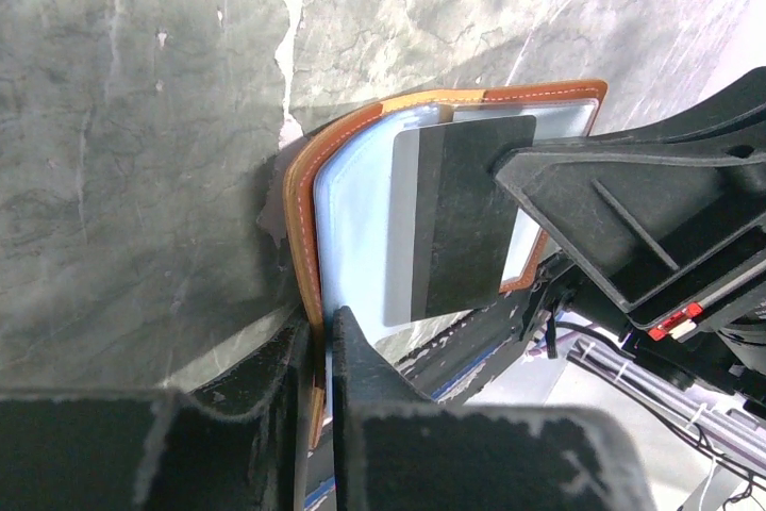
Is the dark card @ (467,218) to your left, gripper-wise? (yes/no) no
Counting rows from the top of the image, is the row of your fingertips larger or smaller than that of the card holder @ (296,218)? larger
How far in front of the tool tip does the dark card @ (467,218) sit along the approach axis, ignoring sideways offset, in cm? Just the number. 4.1
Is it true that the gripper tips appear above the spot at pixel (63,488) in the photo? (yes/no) yes
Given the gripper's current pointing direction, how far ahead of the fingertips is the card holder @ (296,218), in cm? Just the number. 0.8
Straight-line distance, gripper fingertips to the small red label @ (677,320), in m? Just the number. 0.135
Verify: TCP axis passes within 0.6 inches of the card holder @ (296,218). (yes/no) no
